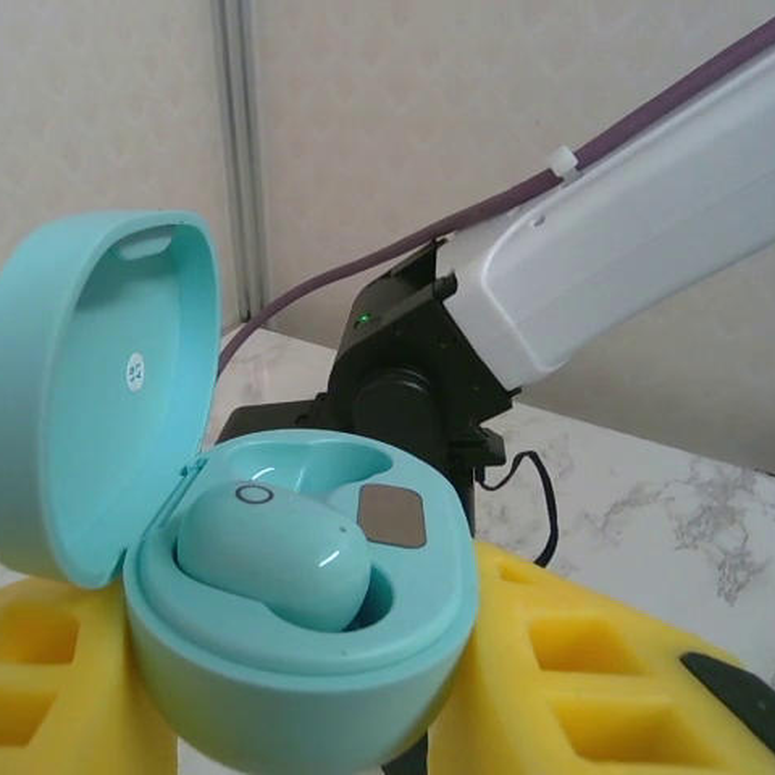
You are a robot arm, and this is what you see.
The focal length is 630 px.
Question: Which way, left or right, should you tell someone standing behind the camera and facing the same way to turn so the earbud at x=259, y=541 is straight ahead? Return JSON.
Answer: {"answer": "left"}

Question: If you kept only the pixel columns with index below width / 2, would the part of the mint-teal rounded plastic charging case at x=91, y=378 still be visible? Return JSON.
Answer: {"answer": "yes"}

